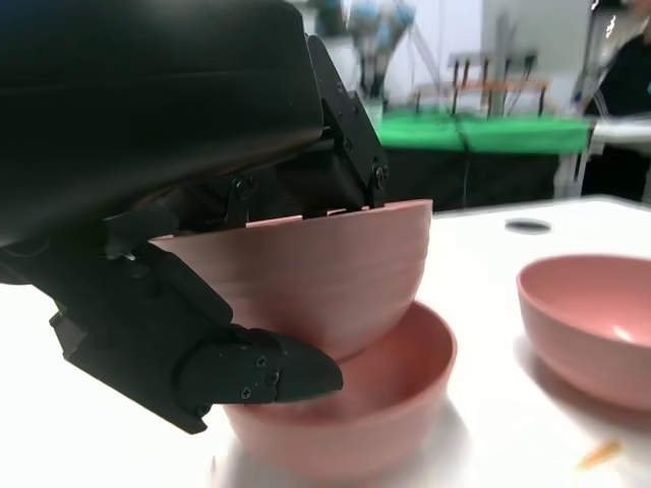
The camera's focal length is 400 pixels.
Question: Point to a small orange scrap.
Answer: (599,453)

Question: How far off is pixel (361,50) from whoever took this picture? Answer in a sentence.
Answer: The estimated depth of pixel (361,50) from the camera is 1246 millimetres.

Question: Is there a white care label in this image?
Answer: no

